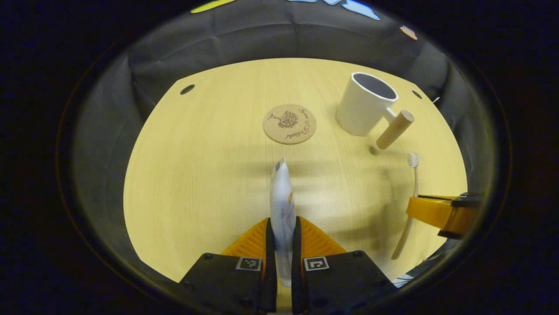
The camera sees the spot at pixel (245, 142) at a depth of 23 cm.
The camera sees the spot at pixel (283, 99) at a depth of 27 cm.
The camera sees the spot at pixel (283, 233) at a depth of 11 cm.
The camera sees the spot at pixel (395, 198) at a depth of 17 cm.
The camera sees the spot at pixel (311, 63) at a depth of 36 cm.
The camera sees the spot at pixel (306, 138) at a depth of 22 cm.
